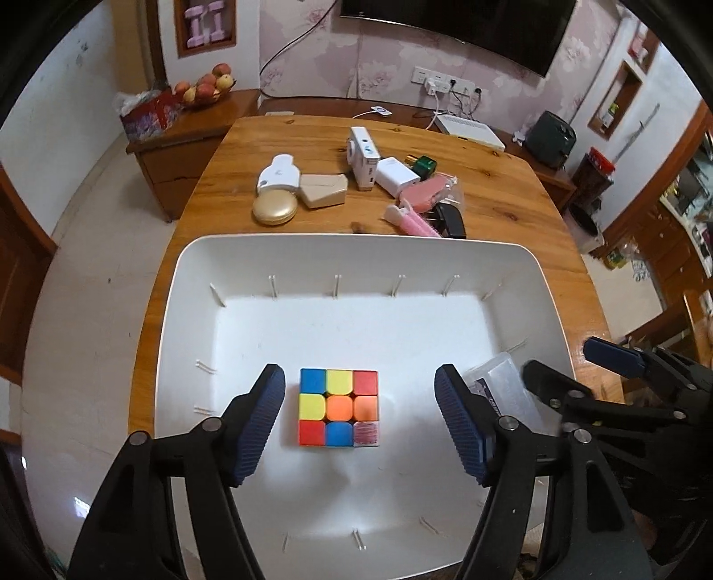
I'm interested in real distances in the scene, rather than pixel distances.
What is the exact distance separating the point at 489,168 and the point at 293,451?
1.819ft

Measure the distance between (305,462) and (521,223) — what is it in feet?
1.47

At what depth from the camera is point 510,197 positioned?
0.41 metres

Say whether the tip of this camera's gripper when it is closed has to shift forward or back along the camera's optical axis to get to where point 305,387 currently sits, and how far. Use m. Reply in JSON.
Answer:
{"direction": "forward", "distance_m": 0.046}

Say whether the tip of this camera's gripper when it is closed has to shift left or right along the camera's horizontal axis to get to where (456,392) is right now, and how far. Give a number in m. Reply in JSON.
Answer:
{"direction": "right", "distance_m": 0.037}

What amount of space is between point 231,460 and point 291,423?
16.0 centimetres

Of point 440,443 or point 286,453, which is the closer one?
point 286,453

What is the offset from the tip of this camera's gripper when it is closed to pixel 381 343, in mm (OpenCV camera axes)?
(22, 8, 125)

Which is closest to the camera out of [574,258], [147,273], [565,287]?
[565,287]

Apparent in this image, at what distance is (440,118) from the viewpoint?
1.04 m

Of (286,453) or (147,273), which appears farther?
(147,273)

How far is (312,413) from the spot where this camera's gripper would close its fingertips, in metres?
0.06

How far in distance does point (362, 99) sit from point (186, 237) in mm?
1277

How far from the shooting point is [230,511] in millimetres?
44

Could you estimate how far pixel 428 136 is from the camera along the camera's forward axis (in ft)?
1.53

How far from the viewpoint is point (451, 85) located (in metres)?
1.02

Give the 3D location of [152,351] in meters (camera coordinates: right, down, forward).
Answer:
(-0.207, 0.053, 0.216)

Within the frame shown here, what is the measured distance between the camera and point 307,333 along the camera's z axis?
249mm

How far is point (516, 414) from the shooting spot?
0.18 meters

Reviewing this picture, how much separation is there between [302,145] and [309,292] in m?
0.28

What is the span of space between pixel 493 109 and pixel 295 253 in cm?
159.0

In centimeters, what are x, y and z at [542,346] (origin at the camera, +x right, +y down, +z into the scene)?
(17.5, 4.5, 21.3)

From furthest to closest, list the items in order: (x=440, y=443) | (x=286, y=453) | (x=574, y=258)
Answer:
(x=574, y=258), (x=440, y=443), (x=286, y=453)

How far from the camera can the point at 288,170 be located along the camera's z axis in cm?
32.5

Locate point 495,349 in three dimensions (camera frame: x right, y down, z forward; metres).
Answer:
(0.151, 0.056, 0.269)

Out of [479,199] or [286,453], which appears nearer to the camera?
[286,453]

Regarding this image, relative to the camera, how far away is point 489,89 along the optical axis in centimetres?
101.3
